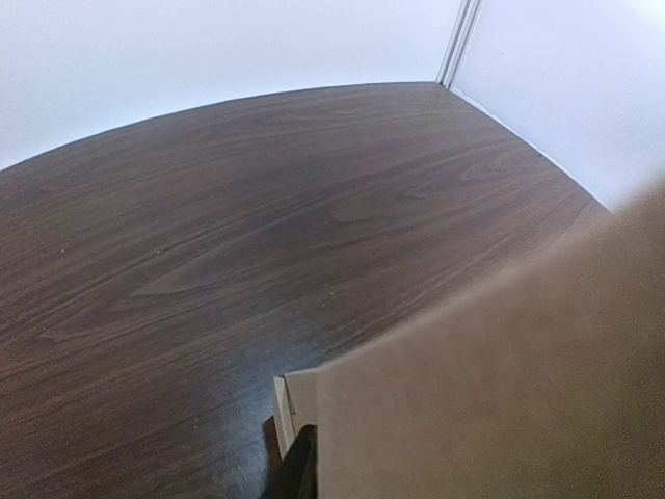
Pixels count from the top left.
### What is the distance between the camera and the surface at 127,112? Roughly is fine. Tell me briefly.
About 345mm.

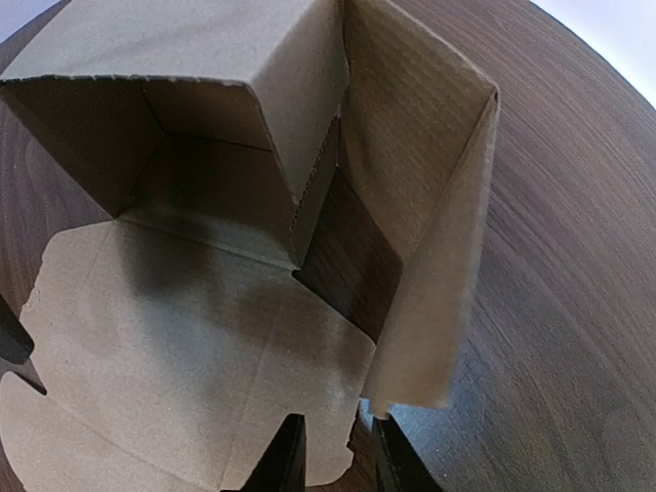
### What is the distance between the camera and the surface at 165,339? Roughly is fine. Tell me briefly.
About 146mm.

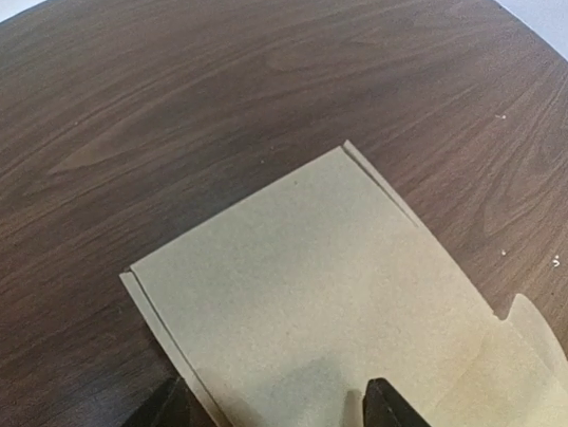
### What is the distance between the camera and the surface at 535,190? Roughly is fine. Tell me briefly.
About 248mm.

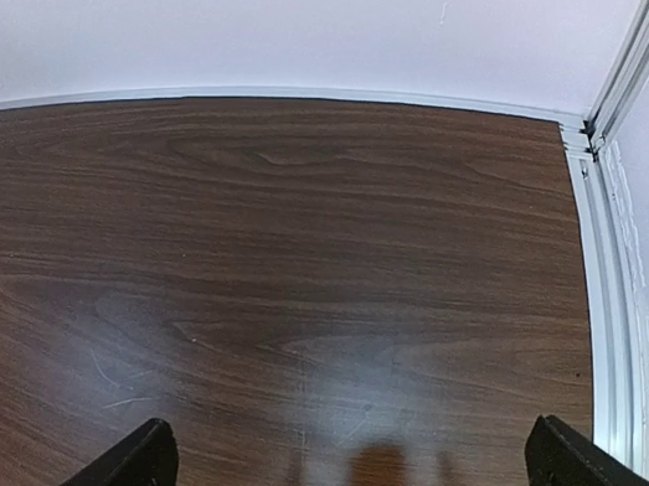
### What is the distance between the camera and the surface at 245,212? Roughly is fine. Tell me briefly.
About 388mm.

